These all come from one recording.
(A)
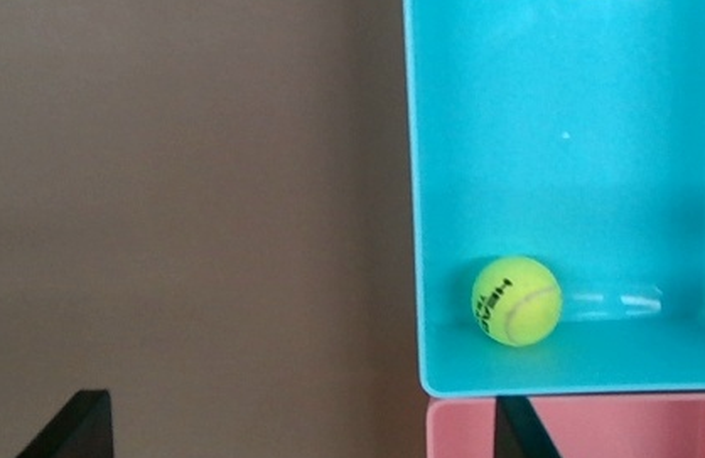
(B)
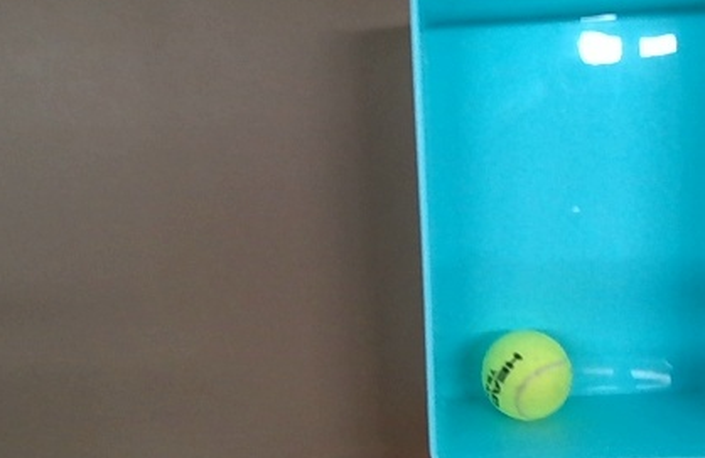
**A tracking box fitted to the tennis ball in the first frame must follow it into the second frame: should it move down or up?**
Down.

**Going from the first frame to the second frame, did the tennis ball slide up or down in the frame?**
Down.

